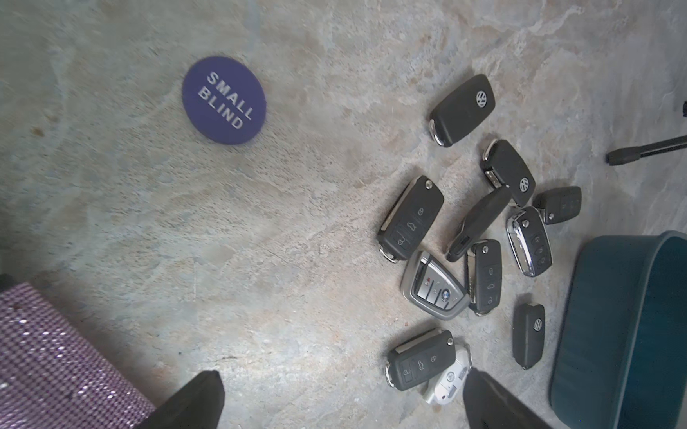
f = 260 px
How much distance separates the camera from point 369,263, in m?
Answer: It's 0.208 m away.
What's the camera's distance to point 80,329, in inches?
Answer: About 5.6 in from the camera.
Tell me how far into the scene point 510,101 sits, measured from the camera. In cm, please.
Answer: Its depth is about 25.8 cm.
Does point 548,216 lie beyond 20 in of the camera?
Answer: no
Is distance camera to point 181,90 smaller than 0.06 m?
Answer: no
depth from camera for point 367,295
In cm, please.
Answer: It's roughly 20.9 cm from the lens.
